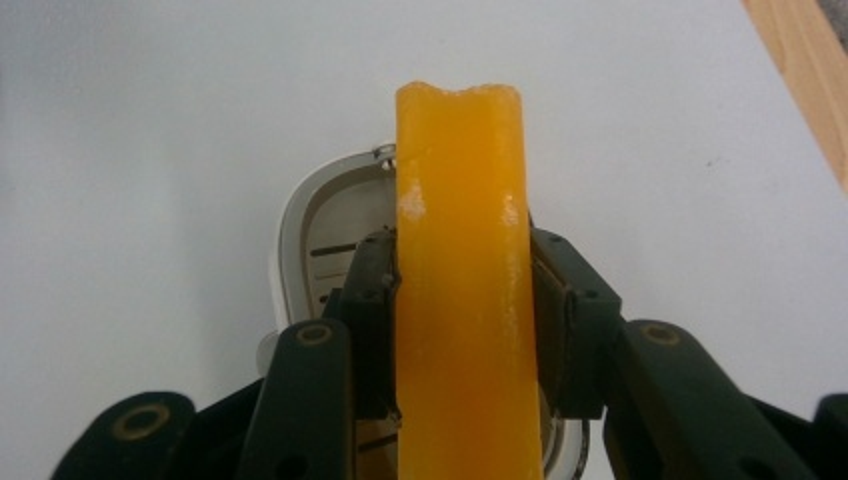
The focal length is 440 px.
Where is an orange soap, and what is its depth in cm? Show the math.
Position in the image: (463, 307)
Edges: (402, 282), (530, 279)
Apparent span = sqrt((530 - 402)**2 + (282 - 279)**2) = 128 px
Physical span ~ 2.6 cm
Depth = focal length * physical span / apparent span = 440 * 2.6 / 128 = 8.9 cm
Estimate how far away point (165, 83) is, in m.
0.208
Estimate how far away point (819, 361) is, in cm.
18.1
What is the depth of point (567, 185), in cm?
19.8
